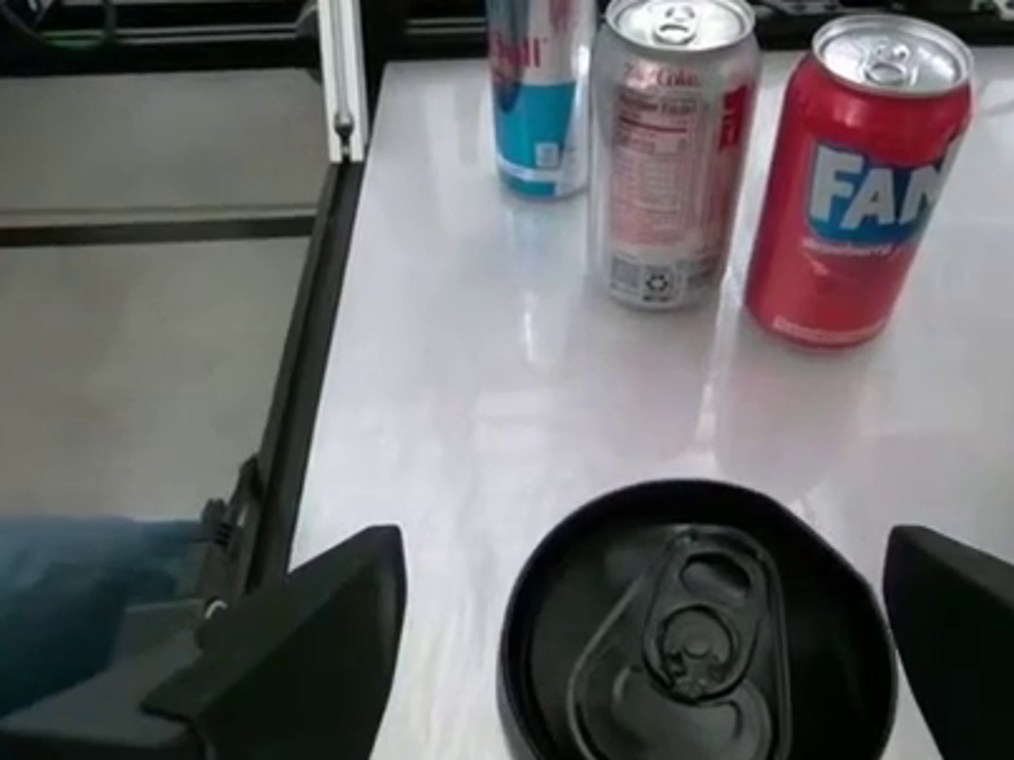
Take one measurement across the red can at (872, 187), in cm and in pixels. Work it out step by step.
Actual size ≈ 6.2 cm
Edges: (776, 148), (932, 211)
Size in the image = sqrt((932 - 776)^2 + (211 - 148)^2) = 168 px
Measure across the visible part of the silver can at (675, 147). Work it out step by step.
Actual size ≈ 6.0 cm
Edges: (593, 145), (746, 149)
Size in the image = sqrt((746 - 593)^2 + (149 - 145)^2) = 153 px
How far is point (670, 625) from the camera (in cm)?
11.8
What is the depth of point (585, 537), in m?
0.127
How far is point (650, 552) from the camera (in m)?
0.126
